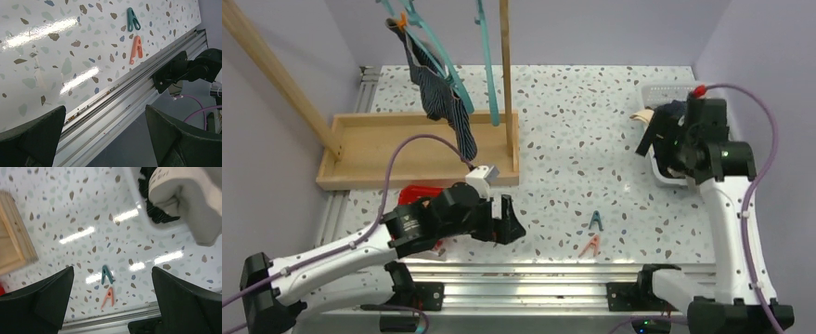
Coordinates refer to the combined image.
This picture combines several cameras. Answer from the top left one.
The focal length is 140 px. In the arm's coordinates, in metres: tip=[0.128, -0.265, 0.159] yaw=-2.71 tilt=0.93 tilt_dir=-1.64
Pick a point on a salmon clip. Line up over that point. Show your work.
Salmon clip: at (136, 49)
Spot straight below the gripper: (67, 92)
Error right in the image ≈ 0.177 m
Error up in the image ≈ 0.105 m
Image right, in the arm's axes = (cos(yaw), sin(yaw)) = (cos(-2.71), sin(-2.71)) = (-0.908, -0.418)
Image up, in the arm's axes = (-sin(yaw), cos(yaw)) = (0.418, -0.908)
Move = error right × image right + error up × image up = 0.177 × (-0.908, -0.418) + 0.105 × (0.418, -0.908) = (-0.117, -0.169) m
Target = tip + move = (0.128, -0.265) + (-0.117, -0.169) = (0.011, -0.434) m
Length of the move = √((-0.117)² + (-0.169)²) = 0.206 m
Lined up already (within 0.02 m)? 0.206 ≥ 0.02, so no
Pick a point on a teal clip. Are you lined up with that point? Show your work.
Teal clip: at (133, 23)
Spot straight below the gripper: (67, 92)
Error right in the image ≈ 0.160 m
Error up in the image ≈ 0.166 m
Image right, in the arm's axes = (cos(yaw), sin(yaw)) = (cos(-2.71), sin(-2.71)) = (-0.908, -0.418)
Image up, in the arm's axes = (-sin(yaw), cos(yaw)) = (0.418, -0.908)
Move = error right × image right + error up × image up = 0.160 × (-0.908, -0.418) + 0.166 × (0.418, -0.908) = (-0.076, -0.218) m
Target = tip + move = (0.128, -0.265) + (-0.076, -0.218) = (0.052, -0.483) m
Length of the move = √((-0.076)² + (-0.218)²) = 0.231 m
Lined up (within 0.02 m)? 0.231 ≥ 0.02, so no
